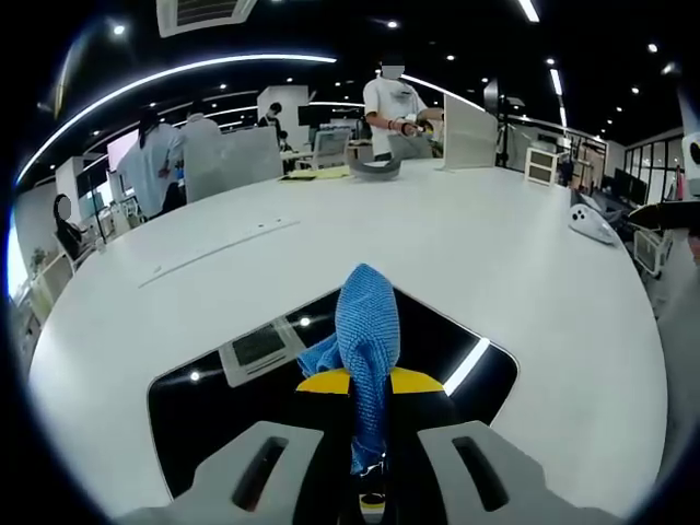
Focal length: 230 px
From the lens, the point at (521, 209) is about 17.7in away.
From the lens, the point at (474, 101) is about 182.4in away.
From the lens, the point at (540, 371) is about 4.6in away.
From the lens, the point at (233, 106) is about 176.9in away.
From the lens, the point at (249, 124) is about 195.9in away.
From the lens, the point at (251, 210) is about 18.5in away.
